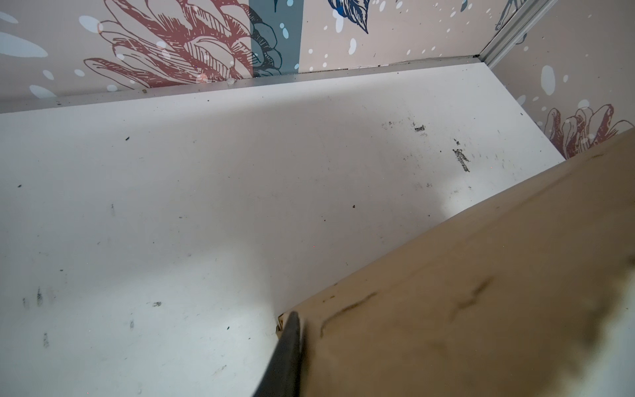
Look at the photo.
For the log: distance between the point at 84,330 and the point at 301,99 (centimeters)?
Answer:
My estimate is 37.1 centimeters.
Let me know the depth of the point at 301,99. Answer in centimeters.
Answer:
Close to 38.2 centimeters.
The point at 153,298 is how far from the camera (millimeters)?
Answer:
224 millimeters from the camera.
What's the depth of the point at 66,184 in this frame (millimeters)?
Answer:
247 millimeters, roughly.
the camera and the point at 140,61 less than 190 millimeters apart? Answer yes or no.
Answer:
no
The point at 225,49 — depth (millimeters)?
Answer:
Close to 350 millimeters.
